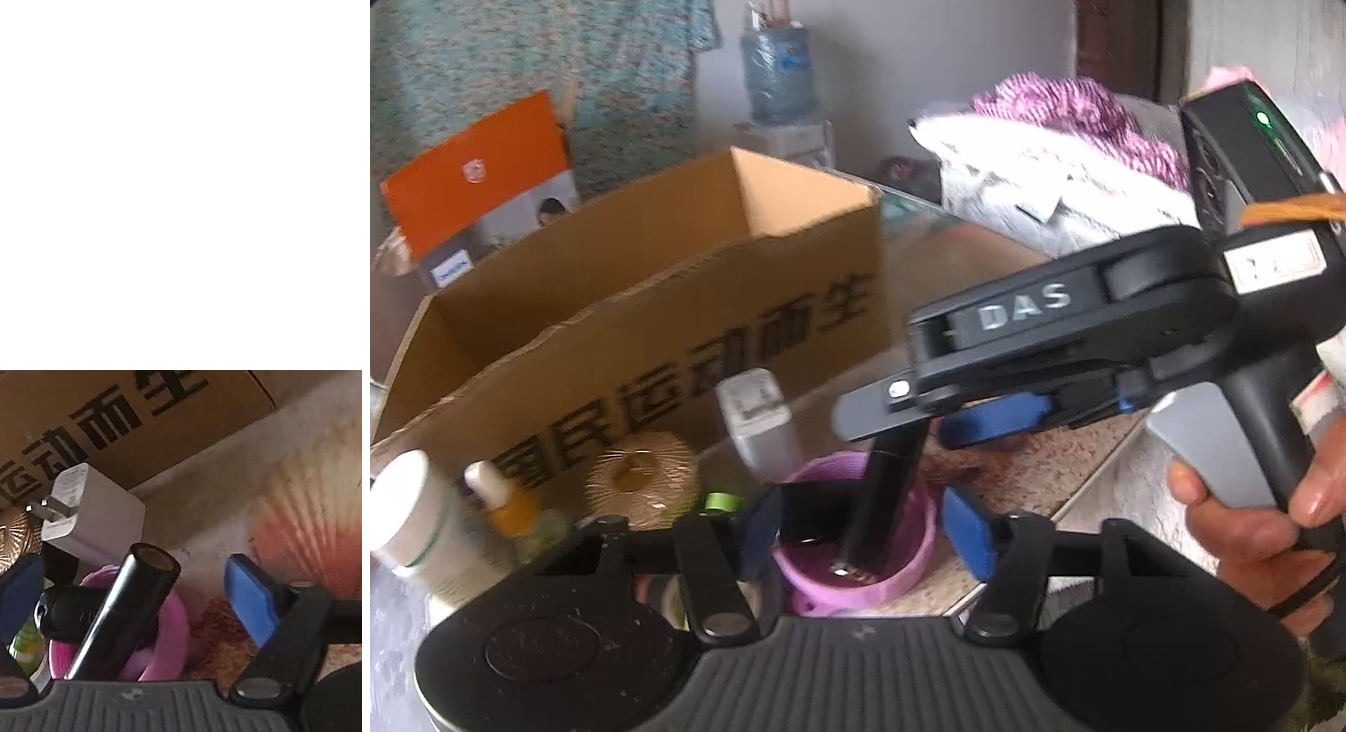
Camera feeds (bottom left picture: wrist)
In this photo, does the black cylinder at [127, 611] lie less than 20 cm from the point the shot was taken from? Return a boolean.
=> true
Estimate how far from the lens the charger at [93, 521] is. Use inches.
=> 8.9 in
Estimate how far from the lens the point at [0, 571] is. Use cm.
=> 25.1 cm
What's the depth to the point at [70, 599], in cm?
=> 21.8 cm
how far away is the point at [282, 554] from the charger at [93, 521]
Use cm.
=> 9.9 cm
